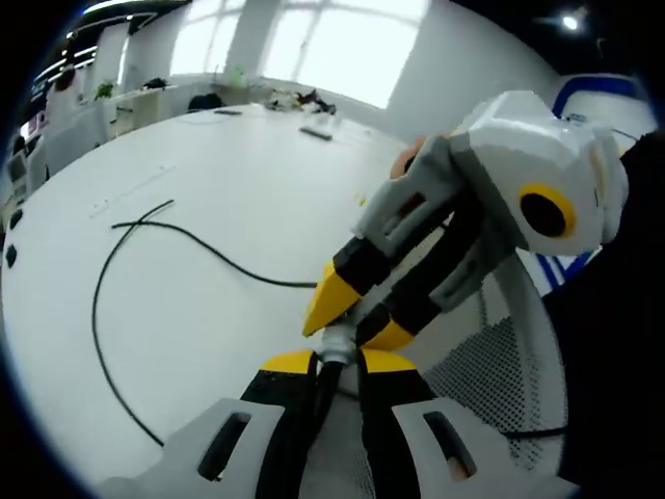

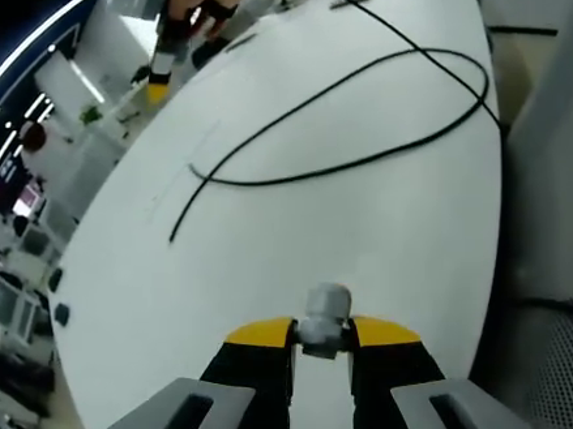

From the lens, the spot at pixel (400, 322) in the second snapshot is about 8.0 inches away.
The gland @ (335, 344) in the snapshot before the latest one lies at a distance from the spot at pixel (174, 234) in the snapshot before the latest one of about 14.7 inches.
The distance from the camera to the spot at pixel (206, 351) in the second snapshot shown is 11.1 inches.
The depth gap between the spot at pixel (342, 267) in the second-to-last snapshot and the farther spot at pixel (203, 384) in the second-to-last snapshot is 3.4 inches.
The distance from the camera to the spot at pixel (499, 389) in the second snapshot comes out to 5.0 inches.
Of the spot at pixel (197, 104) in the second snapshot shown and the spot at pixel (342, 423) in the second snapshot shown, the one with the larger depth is the spot at pixel (197, 104) in the second snapshot shown.
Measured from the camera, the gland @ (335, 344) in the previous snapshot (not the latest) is 4.4 inches away.
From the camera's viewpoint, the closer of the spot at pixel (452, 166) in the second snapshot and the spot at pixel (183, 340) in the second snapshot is the spot at pixel (452, 166) in the second snapshot.
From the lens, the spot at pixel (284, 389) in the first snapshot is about 2.7 inches away.
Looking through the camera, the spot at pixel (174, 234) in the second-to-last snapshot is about 12.7 inches away.
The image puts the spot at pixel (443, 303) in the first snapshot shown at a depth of 4.3 inches.
